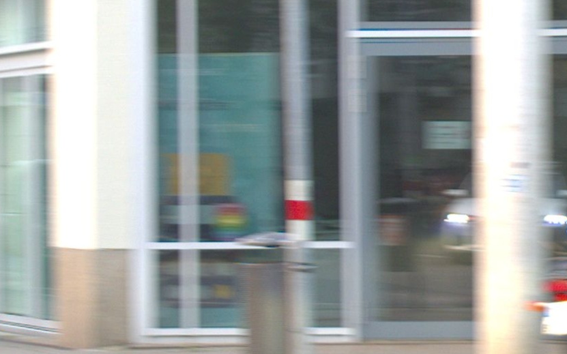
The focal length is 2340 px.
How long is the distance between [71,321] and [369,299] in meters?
2.79

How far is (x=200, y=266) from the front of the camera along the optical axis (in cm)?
1805

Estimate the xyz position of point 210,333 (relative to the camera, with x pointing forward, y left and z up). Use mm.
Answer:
(18114, 565, -1201)

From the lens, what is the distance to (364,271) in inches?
704

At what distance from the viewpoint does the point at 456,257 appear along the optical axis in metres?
17.9

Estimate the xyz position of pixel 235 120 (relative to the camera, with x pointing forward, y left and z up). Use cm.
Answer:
(1825, 38, 44)

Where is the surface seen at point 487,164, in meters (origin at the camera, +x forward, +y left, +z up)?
(17.87, -1.56, 0.10)

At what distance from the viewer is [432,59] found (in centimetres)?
1788

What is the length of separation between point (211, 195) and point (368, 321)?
155 cm

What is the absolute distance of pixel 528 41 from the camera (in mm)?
14322

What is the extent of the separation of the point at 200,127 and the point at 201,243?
0.89 metres

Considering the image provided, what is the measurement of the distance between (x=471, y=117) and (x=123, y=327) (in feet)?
10.2

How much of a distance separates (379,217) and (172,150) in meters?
1.70

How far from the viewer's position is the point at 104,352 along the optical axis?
1816 cm

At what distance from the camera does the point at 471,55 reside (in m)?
17.9

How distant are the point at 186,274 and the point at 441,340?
2.05m

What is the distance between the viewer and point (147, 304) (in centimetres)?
1815

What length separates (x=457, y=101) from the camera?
1787 cm
